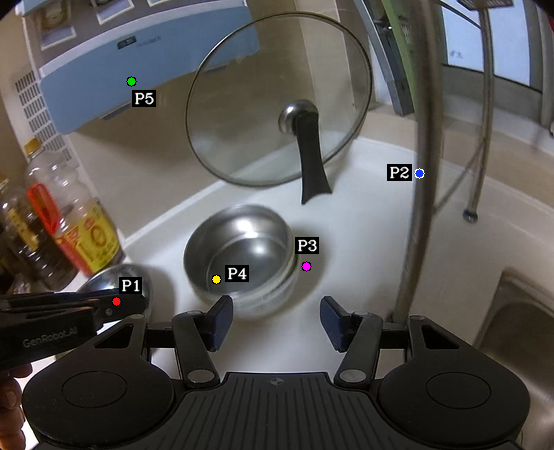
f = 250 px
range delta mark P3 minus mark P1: 196 millimetres
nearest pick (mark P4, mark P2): mark P2
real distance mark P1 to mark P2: 214 millimetres
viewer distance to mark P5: 236 millimetres
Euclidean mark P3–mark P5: 334 millimetres
